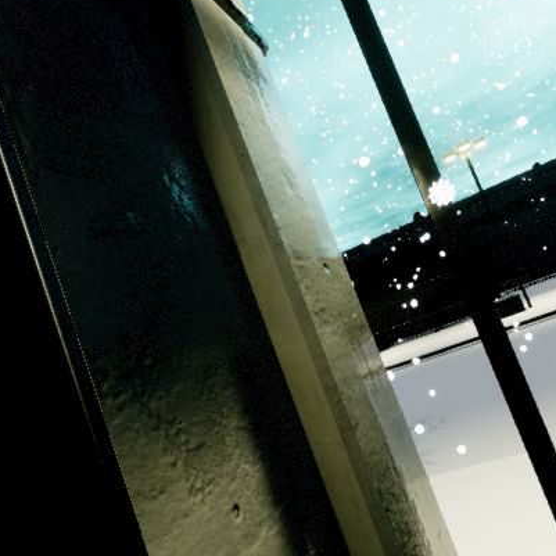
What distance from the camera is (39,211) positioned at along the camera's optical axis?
127 centimetres

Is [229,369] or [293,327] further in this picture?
[293,327]

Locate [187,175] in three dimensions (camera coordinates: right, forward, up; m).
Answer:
(-0.39, 2.03, 0.45)

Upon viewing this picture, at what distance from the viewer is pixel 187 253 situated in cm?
179

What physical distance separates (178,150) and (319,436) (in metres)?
1.43

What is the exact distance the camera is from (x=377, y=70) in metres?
3.30

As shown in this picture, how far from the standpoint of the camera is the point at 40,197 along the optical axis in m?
1.29

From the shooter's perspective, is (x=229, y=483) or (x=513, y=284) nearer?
(x=229, y=483)

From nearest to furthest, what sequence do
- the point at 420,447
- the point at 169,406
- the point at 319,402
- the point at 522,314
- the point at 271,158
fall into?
the point at 169,406 → the point at 319,402 → the point at 271,158 → the point at 420,447 → the point at 522,314

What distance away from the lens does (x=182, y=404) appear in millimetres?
1430

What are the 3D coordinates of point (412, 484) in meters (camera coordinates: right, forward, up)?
(0.76, 2.38, -1.16)

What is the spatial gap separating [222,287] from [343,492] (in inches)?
41.8

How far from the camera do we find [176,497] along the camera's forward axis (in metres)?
1.26

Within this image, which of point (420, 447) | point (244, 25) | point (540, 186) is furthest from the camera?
point (540, 186)

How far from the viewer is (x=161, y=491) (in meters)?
1.23

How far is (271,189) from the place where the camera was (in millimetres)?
2251

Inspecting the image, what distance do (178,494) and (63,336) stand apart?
1.77 ft

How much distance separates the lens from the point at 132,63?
2005mm

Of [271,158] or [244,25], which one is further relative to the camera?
[244,25]

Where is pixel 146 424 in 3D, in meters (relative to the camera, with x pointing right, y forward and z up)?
(-0.36, 1.28, -0.41)

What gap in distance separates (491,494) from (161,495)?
19.5 feet

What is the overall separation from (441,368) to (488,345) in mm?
15959

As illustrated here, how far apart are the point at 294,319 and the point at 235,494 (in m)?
0.80
